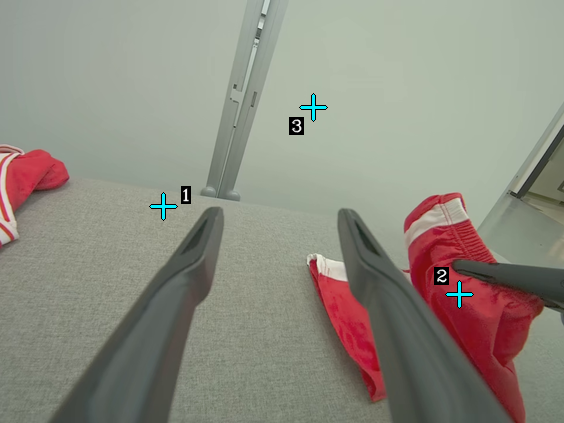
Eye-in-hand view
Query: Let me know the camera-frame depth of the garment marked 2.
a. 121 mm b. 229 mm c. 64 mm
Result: b
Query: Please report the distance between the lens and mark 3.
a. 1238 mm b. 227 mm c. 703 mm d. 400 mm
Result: c
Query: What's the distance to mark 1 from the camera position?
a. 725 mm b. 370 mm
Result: b
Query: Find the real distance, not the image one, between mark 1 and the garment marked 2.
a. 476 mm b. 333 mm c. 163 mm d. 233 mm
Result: b
